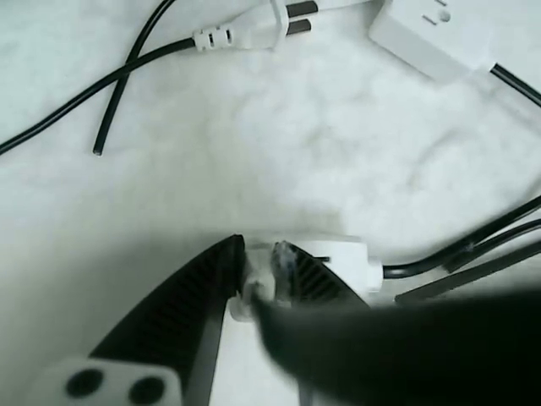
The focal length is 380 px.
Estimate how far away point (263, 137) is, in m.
0.159
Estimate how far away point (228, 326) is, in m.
0.140
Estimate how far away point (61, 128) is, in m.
0.145
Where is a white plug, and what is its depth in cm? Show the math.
Position in the image: (440, 35)
Edges: (374, 41), (489, 41)
Size in the image = 489 − 374 = 115 px
Actual size ≈ 5.0 cm
Depth = focal length × actual size / size in the image = 380 × 5.0 / 115 = 16.5 cm
